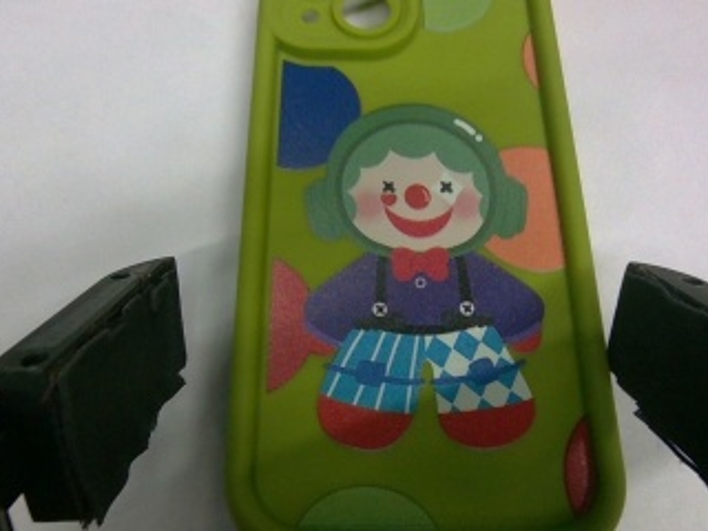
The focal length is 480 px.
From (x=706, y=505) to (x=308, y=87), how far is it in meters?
0.13

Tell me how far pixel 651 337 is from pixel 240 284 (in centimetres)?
7.6

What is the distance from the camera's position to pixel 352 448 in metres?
0.09

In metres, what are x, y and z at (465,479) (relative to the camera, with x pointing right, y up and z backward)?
(0.021, -0.040, -0.091)

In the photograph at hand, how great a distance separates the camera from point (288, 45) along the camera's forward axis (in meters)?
0.12

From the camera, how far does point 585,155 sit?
0.402 feet

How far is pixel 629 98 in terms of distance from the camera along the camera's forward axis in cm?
12.8

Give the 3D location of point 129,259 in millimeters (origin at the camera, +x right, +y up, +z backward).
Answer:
(-53, 1, -112)

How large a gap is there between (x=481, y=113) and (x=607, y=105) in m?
0.04

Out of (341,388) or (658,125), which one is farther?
(658,125)

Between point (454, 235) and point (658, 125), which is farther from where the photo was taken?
point (658, 125)

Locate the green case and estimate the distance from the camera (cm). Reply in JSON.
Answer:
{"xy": [419, 275], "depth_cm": 10.2}

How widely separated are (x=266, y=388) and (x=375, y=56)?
3.23 inches

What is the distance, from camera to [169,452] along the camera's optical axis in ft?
0.33

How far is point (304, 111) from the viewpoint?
4.47 inches

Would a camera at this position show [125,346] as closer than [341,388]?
Yes

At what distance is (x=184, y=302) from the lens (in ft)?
0.36

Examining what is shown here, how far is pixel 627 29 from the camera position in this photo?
134mm
